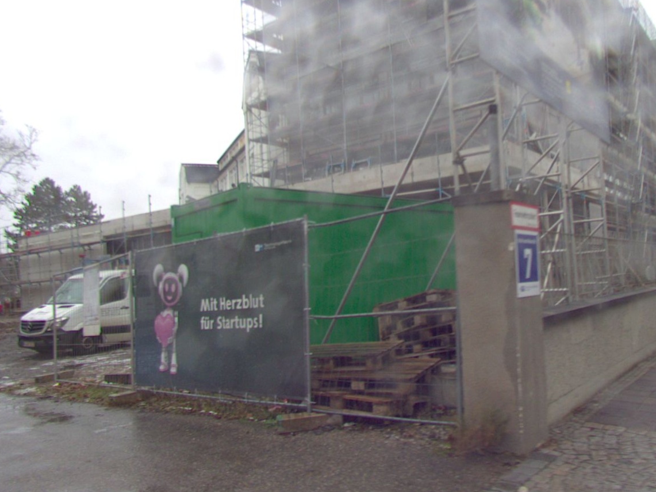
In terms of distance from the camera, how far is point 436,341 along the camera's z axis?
6.99 meters

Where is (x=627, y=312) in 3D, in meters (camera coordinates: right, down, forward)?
(3.78, 0.82, 6.85)

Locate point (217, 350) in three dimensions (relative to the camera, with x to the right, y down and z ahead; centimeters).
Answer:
(-123, 115, 662)

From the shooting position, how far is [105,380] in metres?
11.1

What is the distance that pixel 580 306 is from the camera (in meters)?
5.81

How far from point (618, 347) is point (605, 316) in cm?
58

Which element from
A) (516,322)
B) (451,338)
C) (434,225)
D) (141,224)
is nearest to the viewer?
(516,322)

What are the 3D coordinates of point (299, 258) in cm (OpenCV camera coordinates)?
(-26, 12, 572)

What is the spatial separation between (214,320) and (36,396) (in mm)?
4417

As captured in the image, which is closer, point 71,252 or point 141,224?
point 141,224

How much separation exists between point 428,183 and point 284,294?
1699 cm

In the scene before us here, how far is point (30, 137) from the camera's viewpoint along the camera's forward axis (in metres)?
27.4

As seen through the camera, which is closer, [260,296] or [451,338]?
[260,296]

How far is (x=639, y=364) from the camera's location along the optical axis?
7.20 m

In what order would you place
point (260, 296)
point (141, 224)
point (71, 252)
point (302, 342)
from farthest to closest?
1. point (71, 252)
2. point (141, 224)
3. point (260, 296)
4. point (302, 342)

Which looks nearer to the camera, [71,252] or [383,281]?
[383,281]

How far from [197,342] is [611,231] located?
6.39 metres

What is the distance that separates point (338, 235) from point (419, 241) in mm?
1857

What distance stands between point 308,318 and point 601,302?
350cm

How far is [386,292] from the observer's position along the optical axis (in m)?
9.60

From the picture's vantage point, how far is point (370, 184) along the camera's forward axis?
943 inches

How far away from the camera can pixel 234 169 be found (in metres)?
75.0

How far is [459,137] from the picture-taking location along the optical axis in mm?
6023
